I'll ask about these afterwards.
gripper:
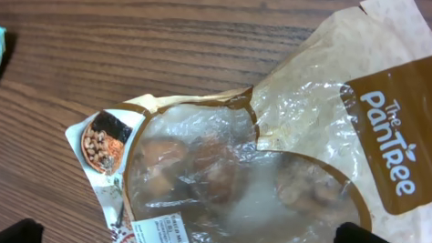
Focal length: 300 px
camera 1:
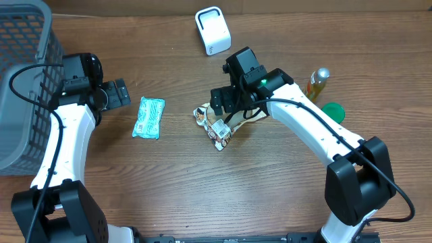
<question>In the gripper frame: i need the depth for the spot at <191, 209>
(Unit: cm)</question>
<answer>17.2 centimetres</answer>
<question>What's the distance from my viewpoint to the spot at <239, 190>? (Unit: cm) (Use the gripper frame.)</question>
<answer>17.1 centimetres</answer>
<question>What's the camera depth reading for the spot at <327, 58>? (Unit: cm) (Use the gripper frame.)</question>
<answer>16.0 centimetres</answer>
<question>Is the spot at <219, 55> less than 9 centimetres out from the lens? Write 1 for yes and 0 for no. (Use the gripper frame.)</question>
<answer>0</answer>
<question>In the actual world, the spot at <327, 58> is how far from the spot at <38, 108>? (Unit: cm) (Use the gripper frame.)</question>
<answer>21.3 centimetres</answer>
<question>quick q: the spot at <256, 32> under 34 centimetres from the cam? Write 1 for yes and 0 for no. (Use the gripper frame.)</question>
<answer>1</answer>
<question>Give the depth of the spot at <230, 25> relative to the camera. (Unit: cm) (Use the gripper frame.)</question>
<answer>19.9 centimetres</answer>
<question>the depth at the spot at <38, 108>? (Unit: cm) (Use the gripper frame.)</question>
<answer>22.7 centimetres</answer>
